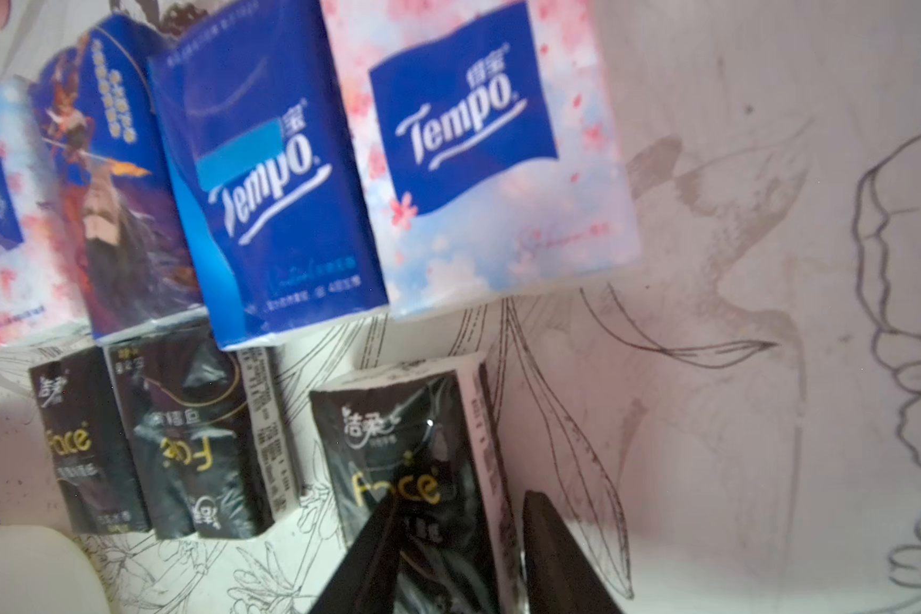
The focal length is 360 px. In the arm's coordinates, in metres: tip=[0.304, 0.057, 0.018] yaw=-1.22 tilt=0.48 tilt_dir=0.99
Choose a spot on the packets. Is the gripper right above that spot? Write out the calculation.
Packets: pixel (272, 183)
Where the gripper would land: (465, 515)
Offset right in the image ≈ -0.040 m
Offset up in the image ≈ 0.077 m
Image right, in the arm's axes = (cos(yaw), sin(yaw)) = (cos(-1.22), sin(-1.22)) = (0.344, -0.939)
Image up, in the arm's axes = (-sin(yaw), cos(yaw)) = (0.939, 0.344)
Move = offset right × image right + offset up × image up = -0.040 × (0.344, -0.939) + 0.077 × (0.939, 0.344) = (0.059, 0.064) m
Target = tip + move = (0.304, 0.057) + (0.059, 0.064) = (0.363, 0.121) m
Length of the move = √(0.059² + 0.064²) = 0.087 m
Lined up (within 0.02 m)? 0.087 ≥ 0.02, so no
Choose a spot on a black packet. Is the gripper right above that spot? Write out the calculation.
Black packet: pixel (403, 440)
Where the gripper would land: (465, 515)
Offset right in the image ≈ -0.012 m
Offset up in the image ≈ 0.022 m
Image right, in the arm's axes = (cos(yaw), sin(yaw)) = (cos(-1.22), sin(-1.22)) = (0.344, -0.939)
Image up, in the arm's axes = (-sin(yaw), cos(yaw)) = (0.939, 0.344)
Move = offset right × image right + offset up × image up = -0.012 × (0.344, -0.939) + 0.022 × (0.939, 0.344) = (0.017, 0.019) m
Target = tip + move = (0.304, 0.057) + (0.017, 0.019) = (0.321, 0.076) m
Length of the move = √(0.017² + 0.019²) = 0.025 m
Lined up (within 0.02 m)? 0.025 ≥ 0.02, so no
